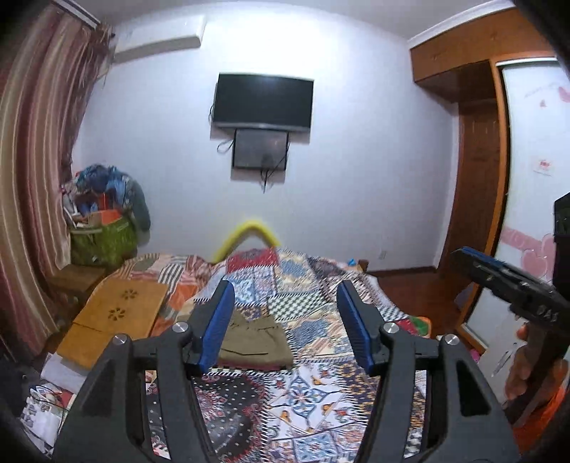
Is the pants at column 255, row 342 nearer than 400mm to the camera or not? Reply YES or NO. NO.
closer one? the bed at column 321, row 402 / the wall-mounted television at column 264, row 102 The bed.
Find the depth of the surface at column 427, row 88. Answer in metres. 1.545m.
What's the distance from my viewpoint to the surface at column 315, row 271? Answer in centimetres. 93.8cm.
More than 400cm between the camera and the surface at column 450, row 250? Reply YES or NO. NO.
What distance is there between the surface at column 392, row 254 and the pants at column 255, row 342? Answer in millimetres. 1941mm.
